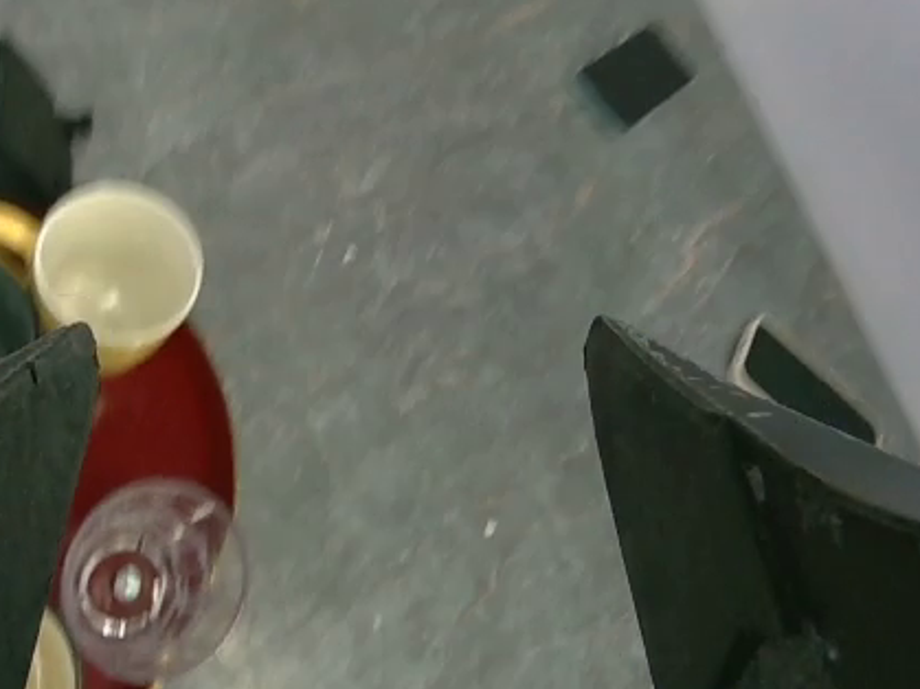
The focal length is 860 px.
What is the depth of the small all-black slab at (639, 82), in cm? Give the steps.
Real span ≈ 6.7 cm
Edges: (614, 49), (658, 107)
Span in the image = sqrt((658 - 614)^2 + (107 - 49)^2) = 73 px
Depth = focal length * real span / span in the image = 860 * 6.7 / 73 = 78.9 cm
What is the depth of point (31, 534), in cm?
11.7
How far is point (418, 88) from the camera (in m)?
0.693
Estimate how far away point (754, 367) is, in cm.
70.6
